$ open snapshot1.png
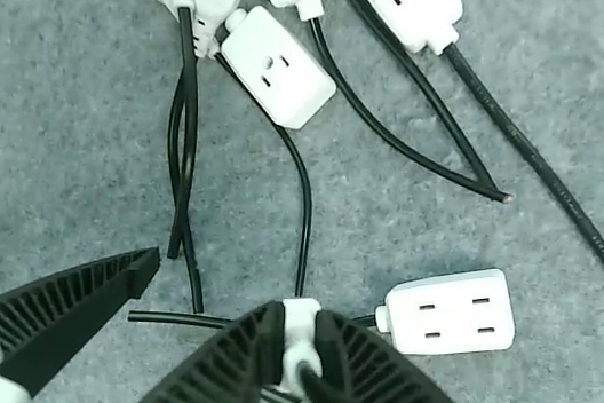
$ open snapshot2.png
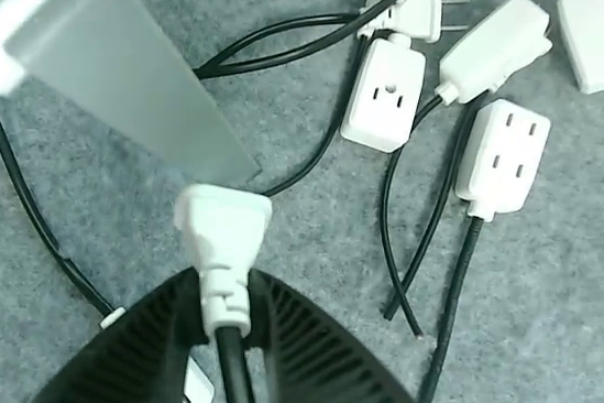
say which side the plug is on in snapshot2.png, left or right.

right

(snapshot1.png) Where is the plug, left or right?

right

